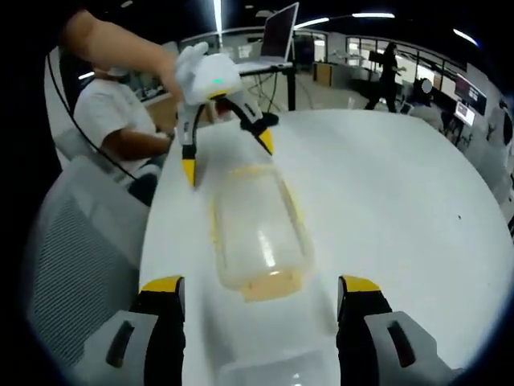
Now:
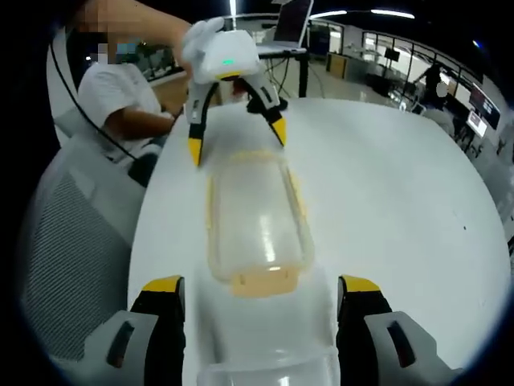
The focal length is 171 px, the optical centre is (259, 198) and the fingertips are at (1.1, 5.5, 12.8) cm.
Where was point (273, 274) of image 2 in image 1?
[278, 277]
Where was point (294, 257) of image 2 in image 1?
[295, 261]
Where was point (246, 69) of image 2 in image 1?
[232, 87]
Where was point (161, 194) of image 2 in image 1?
[164, 212]
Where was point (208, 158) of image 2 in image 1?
[203, 178]
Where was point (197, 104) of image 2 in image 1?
[187, 126]
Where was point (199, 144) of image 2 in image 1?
[193, 164]
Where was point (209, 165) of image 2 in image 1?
[205, 184]
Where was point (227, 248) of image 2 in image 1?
[232, 257]
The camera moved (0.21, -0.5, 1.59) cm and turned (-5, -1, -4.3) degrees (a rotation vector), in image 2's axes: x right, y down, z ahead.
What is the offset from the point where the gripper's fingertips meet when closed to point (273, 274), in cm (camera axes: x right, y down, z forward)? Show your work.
Same point in image 1: (278, 277)
Lens distortion: too large to triangulate
Estimated depth ~ 16.1 cm
Right of the camera ~ 1.4 cm
Down from the camera ~ 7.7 cm
From the fingertips = (right, down, depth) - fingertips = (1.4, 7.7, 16.1) - (1.1, 5.5, 12.8) = (0.3, 2.2, 3.3) cm
Between the fingers? no
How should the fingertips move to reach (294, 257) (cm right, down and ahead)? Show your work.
Same point in image 1: (295, 261)
Lens distortion: too large to triangulate
Estimated depth ~ 17.1 cm
Right of the camera ~ 3.6 cm
Down from the camera ~ 6.3 cm
From the fingertips = (right, down, depth) - fingertips = (3.6, 6.3, 17.1) - (1.1, 5.5, 12.8) = (2.5, 0.8, 4.3) cm
Between the fingers? no
